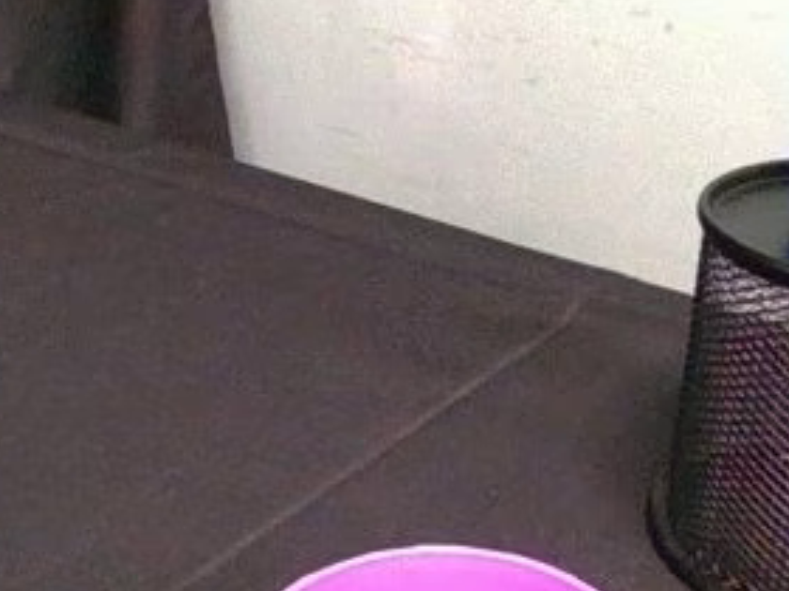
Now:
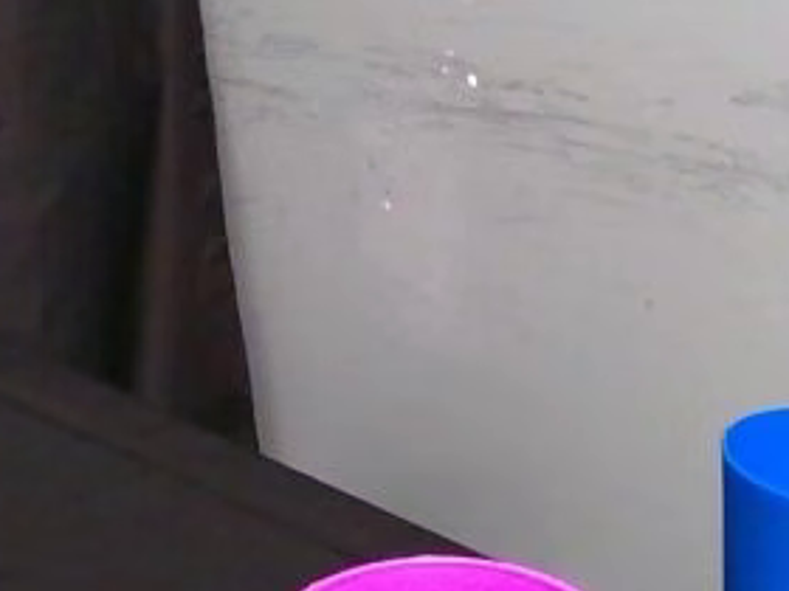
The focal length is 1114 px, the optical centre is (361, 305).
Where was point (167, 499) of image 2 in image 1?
[145, 199]
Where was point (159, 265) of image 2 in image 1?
[139, 30]
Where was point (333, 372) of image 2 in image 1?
[327, 146]
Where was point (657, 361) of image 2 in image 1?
[676, 92]
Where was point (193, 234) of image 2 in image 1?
out of view
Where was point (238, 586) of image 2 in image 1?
[222, 264]
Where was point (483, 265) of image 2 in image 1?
[487, 5]
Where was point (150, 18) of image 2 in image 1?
out of view
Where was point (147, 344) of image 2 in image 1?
[129, 117]
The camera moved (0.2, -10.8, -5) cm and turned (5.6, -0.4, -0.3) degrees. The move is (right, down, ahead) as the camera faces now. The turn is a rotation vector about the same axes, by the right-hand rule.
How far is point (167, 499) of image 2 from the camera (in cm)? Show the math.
Match in image 1: (145, 199)
Lens distortion: small
Corrected for the turn = (145, 199) rotated by (-5.6, 0.4, 0.3) degrees = (154, 307)
Parallax in y = 307 - 499 = -192 px
Pixels from centre = 307 - 305 = 2 px
Depth = (focal length * move down - pixels from centre * move ahead) / parallax = (1114 * (-10.8) - 2 * (-5)) / (-192) = (-12031.2 - (-10)) / (-192) = -12021.2 / (-192) = 62.6 cm
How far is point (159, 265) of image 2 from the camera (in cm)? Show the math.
Match in image 1: (139, 30)
Lens distortion: small
Corrected for the turn = (139, 30) rotated by (-5.6, 0.4, 0.3) degrees = (152, 142)
Parallax in y = 142 - 265 = -123 px
Pixels from centre = 142 - 305 = -163 px
Depth = (focal length * move down - pixels from centre * move ahead) / parallax = (1114 * (-10.8) - (-163) * (-5)) / (-123) = (-12031.2 - 815) / (-123) = -12846.2 / (-123) = 104.4 cm
